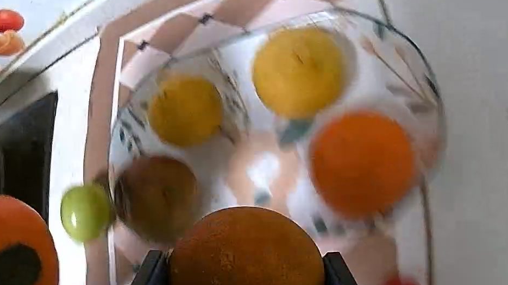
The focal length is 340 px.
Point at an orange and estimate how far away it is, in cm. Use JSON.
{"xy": [246, 274], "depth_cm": 9.7}
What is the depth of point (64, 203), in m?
0.297
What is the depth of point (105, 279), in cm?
32.3
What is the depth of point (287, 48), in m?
0.190
